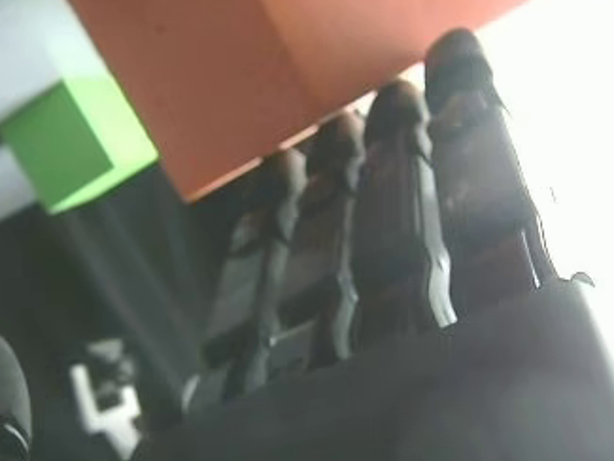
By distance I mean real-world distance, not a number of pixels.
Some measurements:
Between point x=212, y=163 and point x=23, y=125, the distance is 23.9 cm.
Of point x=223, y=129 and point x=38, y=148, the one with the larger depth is point x=38, y=148.
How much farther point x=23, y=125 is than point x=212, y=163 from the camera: 18.0 cm.
